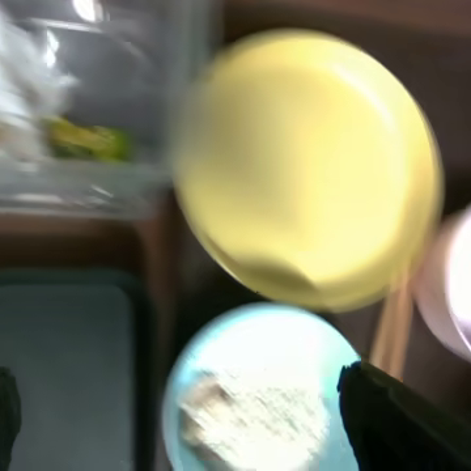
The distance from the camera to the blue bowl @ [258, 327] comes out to 0.257 m.
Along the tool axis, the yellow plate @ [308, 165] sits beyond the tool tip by 0.221 m.
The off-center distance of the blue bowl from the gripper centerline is 0.050 m right.
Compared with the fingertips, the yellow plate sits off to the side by 0.093 m right.
